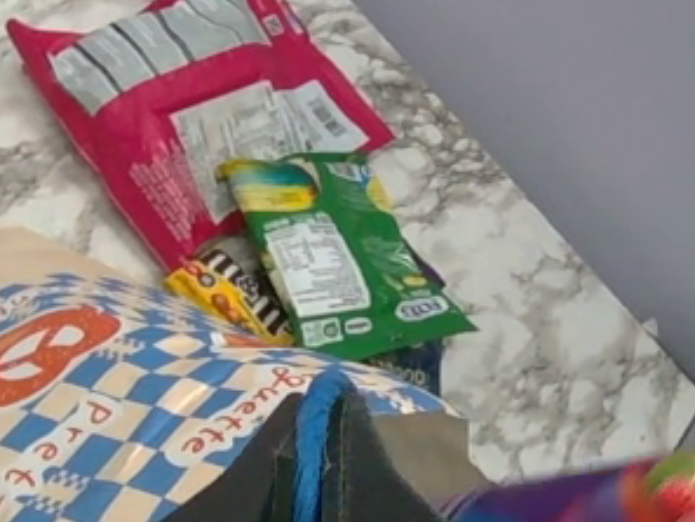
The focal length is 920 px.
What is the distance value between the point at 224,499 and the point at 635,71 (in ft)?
2.444

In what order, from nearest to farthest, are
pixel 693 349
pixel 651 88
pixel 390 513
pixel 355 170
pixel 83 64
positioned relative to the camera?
1. pixel 390 513
2. pixel 83 64
3. pixel 355 170
4. pixel 651 88
5. pixel 693 349

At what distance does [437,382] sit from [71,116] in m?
0.309

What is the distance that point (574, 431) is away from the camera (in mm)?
711

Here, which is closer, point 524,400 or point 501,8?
point 524,400

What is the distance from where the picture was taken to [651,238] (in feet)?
2.716

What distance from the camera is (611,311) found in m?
0.812

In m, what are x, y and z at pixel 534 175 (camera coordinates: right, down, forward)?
(0.176, -0.080, 0.869)

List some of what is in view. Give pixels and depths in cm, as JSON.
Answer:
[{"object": "pink-red pouch", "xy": [179, 99], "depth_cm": 60.5}]

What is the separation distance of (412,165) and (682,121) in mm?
228

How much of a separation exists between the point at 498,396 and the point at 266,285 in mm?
207

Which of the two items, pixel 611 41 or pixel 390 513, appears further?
pixel 611 41

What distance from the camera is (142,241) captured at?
60.6 centimetres

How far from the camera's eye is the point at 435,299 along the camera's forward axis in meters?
0.636

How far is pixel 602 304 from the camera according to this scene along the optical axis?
812 mm

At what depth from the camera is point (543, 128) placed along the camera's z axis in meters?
0.845

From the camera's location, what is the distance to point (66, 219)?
58.6 cm

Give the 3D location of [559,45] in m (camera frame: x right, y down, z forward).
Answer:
(0.185, -0.186, 0.803)
